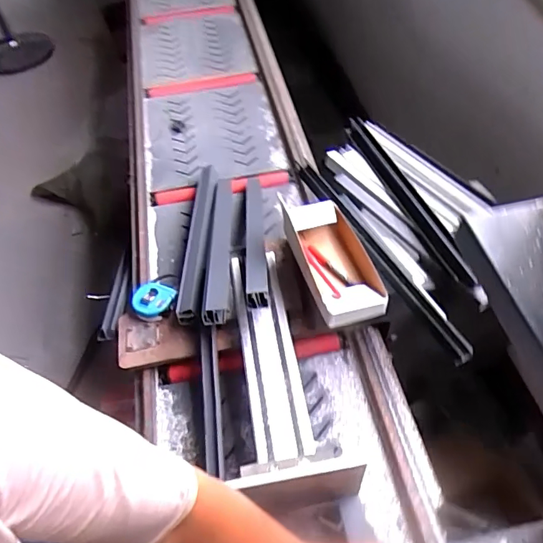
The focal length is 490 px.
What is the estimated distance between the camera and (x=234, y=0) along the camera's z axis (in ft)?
5.831

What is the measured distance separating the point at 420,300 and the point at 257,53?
1.116 meters

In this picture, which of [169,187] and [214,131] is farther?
[214,131]

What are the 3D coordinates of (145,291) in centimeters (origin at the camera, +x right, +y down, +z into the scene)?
(-22.2, 3.6, 86.3)

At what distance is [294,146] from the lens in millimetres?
1278

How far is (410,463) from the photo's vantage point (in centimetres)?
70.0

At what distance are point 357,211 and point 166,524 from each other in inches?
25.24

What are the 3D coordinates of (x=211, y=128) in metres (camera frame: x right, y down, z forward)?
(-0.159, -0.379, 1.315)

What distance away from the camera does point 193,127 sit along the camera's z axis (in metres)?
1.323

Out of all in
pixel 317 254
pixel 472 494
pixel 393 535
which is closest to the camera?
pixel 393 535

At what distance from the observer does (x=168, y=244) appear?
3.389 ft

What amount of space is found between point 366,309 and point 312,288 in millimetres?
93

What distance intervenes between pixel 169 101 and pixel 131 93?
104 millimetres

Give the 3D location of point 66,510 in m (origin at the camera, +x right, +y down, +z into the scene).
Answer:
(-0.124, 0.145, 0.291)

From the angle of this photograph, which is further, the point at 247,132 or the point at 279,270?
the point at 247,132

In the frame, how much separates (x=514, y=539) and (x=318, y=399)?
0.333m

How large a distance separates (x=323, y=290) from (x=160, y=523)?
0.441 metres

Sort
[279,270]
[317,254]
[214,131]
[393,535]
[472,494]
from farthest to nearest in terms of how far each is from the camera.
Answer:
[214,131] → [472,494] → [279,270] → [317,254] → [393,535]

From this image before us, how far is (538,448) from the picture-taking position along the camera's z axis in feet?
3.545

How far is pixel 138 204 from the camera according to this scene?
1.106 meters

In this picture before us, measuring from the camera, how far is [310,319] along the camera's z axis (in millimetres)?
807

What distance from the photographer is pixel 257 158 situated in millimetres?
1190

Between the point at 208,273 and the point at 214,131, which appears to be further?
the point at 214,131
